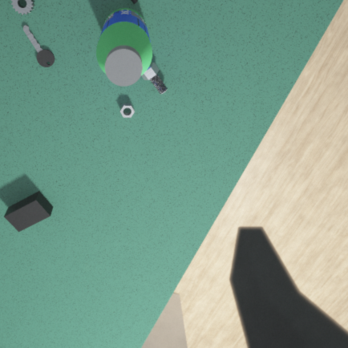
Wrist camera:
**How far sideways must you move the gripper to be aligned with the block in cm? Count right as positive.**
-14.7

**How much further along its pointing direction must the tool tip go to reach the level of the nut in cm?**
35.5

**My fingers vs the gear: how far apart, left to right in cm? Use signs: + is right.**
-12.3

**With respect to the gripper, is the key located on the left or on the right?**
left

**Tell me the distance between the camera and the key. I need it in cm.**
42.5

